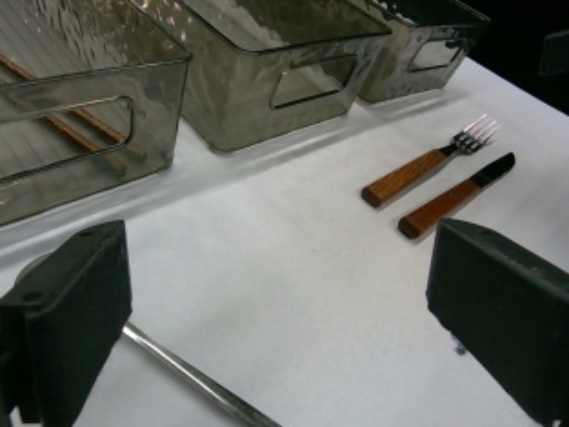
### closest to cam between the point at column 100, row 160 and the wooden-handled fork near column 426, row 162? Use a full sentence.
From the camera's viewpoint, the closer of the point at column 100, row 160 and the wooden-handled fork near column 426, row 162 is the point at column 100, row 160.

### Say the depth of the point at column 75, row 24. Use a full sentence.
From where the picture was taken, the point at column 75, row 24 is about 27 cm away.

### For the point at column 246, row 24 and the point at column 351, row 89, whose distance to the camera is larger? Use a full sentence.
Given the point at column 246, row 24 and the point at column 351, row 89, the farther one from the lens is the point at column 246, row 24.

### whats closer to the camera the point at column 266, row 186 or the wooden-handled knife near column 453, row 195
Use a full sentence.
Between the point at column 266, row 186 and the wooden-handled knife near column 453, row 195, the lens is nearest to the point at column 266, row 186.

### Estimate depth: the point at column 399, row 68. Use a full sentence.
Relative to the camera, the point at column 399, row 68 sits at a depth of 36 cm.

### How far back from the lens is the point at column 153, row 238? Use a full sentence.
The distance between the camera and the point at column 153, row 238 comes out to 21 cm.

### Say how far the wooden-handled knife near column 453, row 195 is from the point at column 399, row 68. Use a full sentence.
Going straight from the wooden-handled knife near column 453, row 195 to the point at column 399, row 68 covers 13 cm.

